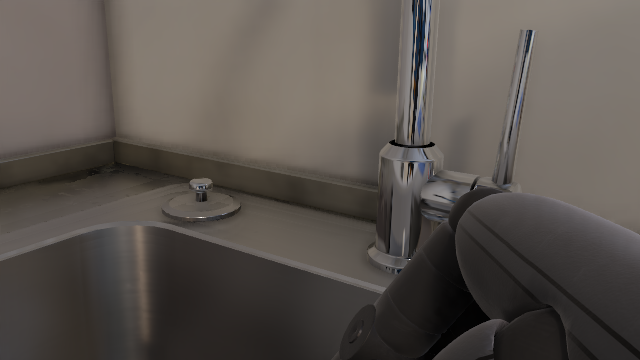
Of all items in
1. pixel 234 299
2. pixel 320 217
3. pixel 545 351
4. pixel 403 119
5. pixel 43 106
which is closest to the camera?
pixel 545 351

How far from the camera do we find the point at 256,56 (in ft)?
1.658

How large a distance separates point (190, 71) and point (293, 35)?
13.4 cm

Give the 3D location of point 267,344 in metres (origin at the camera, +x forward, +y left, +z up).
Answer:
(0.400, 0.038, -0.120)

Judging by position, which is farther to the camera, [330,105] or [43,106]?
[43,106]

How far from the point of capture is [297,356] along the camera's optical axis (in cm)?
38.6

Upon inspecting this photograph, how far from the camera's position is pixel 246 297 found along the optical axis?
404mm

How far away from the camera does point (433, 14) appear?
1.080ft

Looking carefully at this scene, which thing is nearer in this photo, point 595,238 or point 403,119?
point 595,238

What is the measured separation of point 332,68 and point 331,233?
0.461ft

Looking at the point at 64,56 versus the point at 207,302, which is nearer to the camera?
the point at 207,302

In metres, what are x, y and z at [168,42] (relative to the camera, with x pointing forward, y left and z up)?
(0.564, 0.156, 0.141)

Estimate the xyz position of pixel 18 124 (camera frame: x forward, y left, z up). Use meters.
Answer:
(0.548, 0.301, 0.055)

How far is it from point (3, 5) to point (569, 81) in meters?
0.499

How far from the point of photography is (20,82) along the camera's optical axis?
0.543 meters

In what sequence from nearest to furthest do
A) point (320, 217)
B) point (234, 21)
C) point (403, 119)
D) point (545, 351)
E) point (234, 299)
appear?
point (545, 351) < point (403, 119) < point (234, 299) < point (320, 217) < point (234, 21)

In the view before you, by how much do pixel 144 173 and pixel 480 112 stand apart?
1.200 feet

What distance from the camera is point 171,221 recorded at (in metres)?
0.447

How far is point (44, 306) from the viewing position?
40.8cm

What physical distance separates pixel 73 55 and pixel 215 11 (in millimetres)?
178

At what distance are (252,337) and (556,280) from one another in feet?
1.143

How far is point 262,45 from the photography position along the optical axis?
0.499m

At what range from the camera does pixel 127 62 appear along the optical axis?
0.606 m
